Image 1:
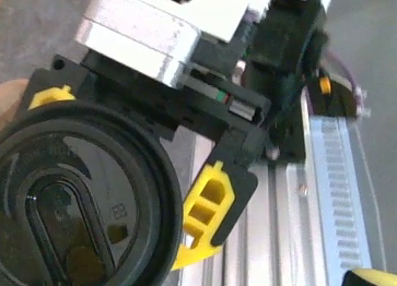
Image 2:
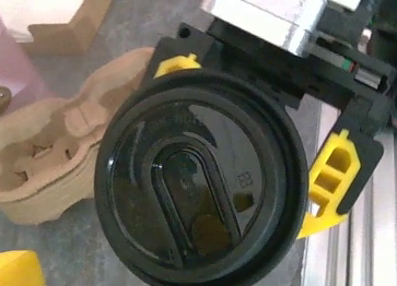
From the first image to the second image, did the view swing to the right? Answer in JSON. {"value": "no"}
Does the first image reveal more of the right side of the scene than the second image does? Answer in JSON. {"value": "yes"}
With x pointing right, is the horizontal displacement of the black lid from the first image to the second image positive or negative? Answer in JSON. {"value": "positive"}
